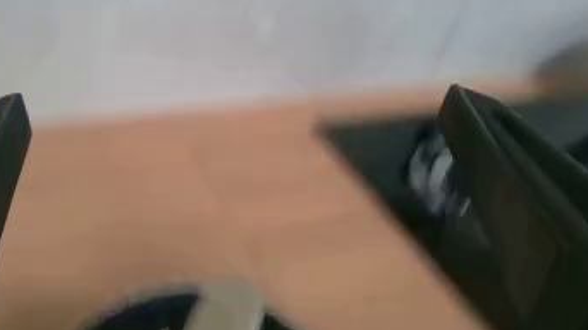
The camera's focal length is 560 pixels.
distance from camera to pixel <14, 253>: 51.0 centimetres.
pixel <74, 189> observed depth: 60.3 centimetres.
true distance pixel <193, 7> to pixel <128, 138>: 18.3 centimetres.
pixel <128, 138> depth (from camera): 68.5 centimetres.
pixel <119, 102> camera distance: 72.2 centimetres.
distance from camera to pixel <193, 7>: 67.4 centimetres.
